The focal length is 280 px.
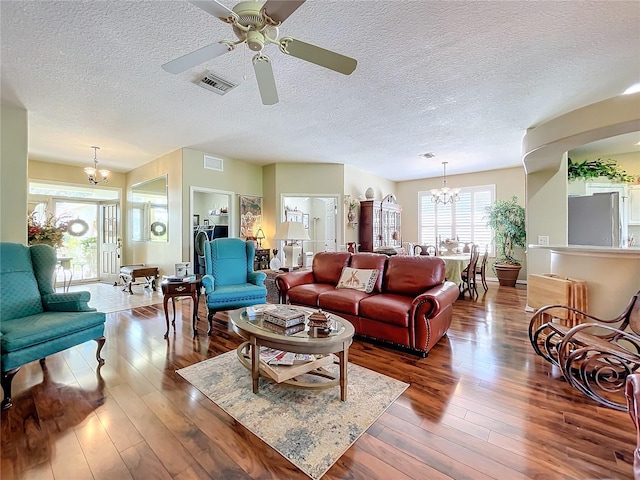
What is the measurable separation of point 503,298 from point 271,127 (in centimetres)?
518

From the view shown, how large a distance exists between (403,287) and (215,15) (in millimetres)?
3021

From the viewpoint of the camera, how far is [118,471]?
56.7 inches

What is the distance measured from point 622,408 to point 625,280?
1.70 meters

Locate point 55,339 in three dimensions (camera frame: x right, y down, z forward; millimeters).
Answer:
(-2134, 803, 2254)

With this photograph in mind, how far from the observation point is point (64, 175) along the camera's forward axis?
636cm

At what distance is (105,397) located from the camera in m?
2.10

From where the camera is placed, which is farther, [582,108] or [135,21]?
[582,108]

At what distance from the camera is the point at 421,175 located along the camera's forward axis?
7.80 metres

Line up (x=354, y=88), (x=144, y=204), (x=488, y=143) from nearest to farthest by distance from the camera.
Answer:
(x=354, y=88) → (x=488, y=143) → (x=144, y=204)

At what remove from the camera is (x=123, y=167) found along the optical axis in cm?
678

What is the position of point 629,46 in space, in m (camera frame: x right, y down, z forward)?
(2.68, -1.68, 2.42)

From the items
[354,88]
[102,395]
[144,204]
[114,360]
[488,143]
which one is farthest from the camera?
[144,204]

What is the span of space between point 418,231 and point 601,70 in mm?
5729

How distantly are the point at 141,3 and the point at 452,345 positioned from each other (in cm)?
408

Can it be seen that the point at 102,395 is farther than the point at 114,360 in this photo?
No

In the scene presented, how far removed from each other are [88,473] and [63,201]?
297 inches

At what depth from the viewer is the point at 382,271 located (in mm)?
3609

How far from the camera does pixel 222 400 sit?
205 centimetres

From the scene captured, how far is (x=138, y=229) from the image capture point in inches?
272

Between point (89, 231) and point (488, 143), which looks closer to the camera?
point (488, 143)

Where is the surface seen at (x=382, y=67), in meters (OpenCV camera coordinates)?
(0.62, -1.71, 2.77)

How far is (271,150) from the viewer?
5.59m
